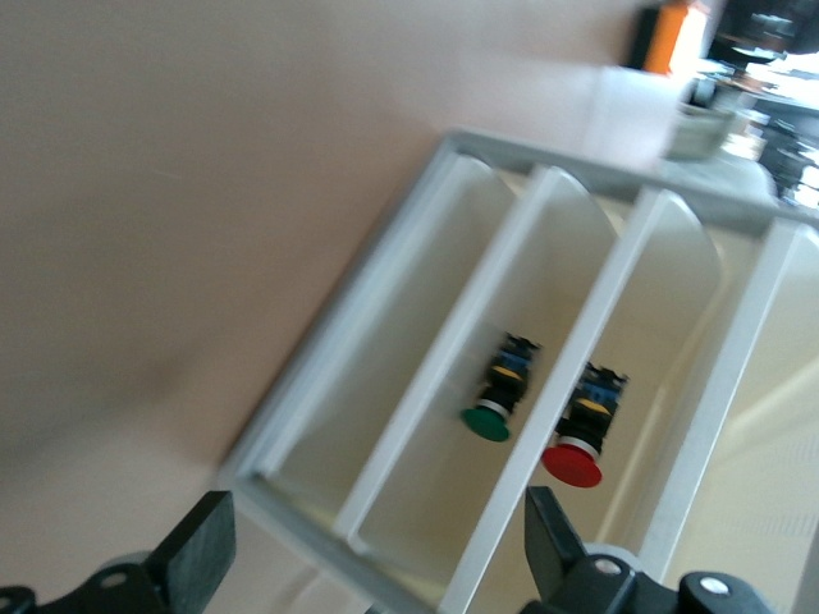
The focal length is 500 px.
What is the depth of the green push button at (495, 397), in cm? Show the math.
True span ≈ 8.0 cm
Edges: (480, 437), (518, 337)
Apparent span = √((518 − 480)² + (437 − 337)²) = 107 px
Depth = focal length × true span ÷ apparent span = 500 × 8.0 ÷ 107 = 37.4 cm
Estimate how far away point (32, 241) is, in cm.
16.8
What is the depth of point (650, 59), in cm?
55.7
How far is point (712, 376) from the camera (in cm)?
23.0
